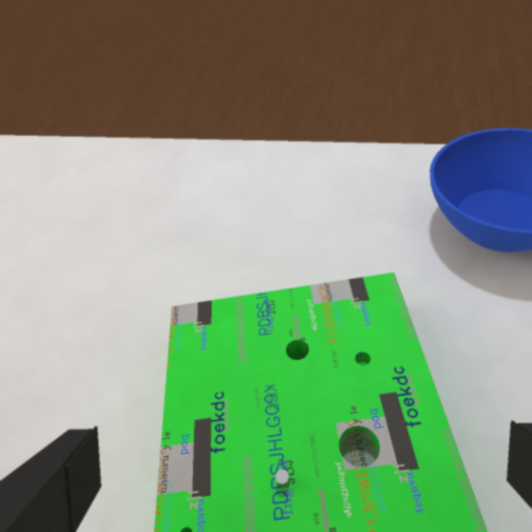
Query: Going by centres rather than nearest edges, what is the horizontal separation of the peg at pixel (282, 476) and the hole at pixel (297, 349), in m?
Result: 0.073
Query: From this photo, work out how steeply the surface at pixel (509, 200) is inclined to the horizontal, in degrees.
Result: 0
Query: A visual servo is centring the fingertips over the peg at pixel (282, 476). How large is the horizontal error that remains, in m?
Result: 0.030
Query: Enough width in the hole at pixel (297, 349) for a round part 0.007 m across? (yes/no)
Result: yes
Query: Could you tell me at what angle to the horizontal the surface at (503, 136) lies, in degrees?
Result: 78
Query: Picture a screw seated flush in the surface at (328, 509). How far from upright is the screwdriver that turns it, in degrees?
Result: 0
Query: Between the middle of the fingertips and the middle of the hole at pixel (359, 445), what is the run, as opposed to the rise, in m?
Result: 0.044
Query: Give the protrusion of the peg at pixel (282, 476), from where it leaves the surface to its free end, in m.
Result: 0.007
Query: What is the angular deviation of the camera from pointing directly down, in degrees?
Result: 42
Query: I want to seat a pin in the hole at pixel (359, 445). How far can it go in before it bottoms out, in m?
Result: 0.014
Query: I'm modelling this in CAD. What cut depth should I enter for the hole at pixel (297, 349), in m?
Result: 0.018
